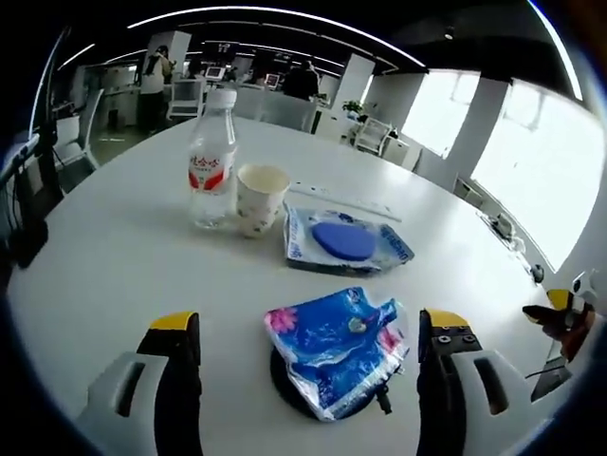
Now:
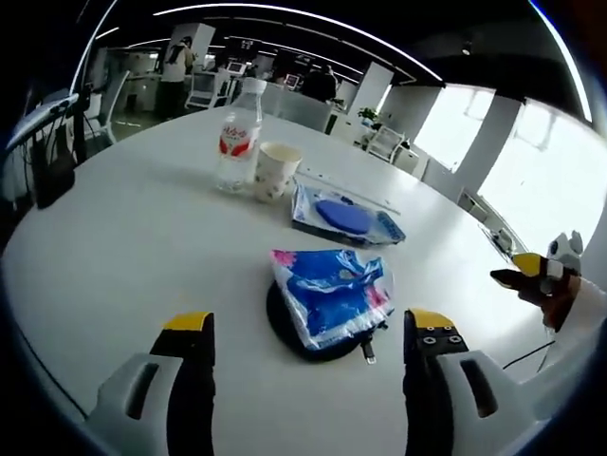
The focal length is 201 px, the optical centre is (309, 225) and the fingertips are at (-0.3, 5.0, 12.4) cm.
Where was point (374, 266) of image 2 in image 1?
[386, 310]
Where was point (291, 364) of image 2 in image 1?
[301, 426]
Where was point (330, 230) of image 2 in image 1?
[332, 264]
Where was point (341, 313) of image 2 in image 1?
[355, 374]
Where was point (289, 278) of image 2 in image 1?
[295, 362]
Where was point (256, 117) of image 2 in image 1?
[228, 139]
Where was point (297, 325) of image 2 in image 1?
[307, 399]
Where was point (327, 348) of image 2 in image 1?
[342, 416]
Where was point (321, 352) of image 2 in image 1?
[336, 420]
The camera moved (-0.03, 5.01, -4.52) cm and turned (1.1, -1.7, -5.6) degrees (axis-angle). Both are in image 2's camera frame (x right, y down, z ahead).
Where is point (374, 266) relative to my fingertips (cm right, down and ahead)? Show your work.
Same point in image 1: (386, 310)
Lens distortion: too large to triangulate
Depth ≈ 21.9 cm
Right of the camera ≈ 7.5 cm
Down from the camera ≈ 4.6 cm
From the fingertips = (right, down, depth) - fingertips = (7.5, 4.6, 21.9) - (-0.3, 5.0, 12.4) = (7.8, -0.4, 9.5) cm
Would the fingertips close on that exact spot? no
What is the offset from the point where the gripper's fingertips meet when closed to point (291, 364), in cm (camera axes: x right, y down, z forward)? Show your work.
Same point in image 1: (301, 426)
Lens distortion: too large to triangulate
Depth ≈ 14.6 cm
Right of the camera ≈ -1.5 cm
Down from the camera ≈ 12.2 cm
From the fingertips = (right, down, depth) - fingertips = (-1.5, 12.2, 14.6) - (-0.3, 5.0, 12.4) = (-1.2, 7.2, 2.2) cm
Would the fingertips close on that exact spot? no
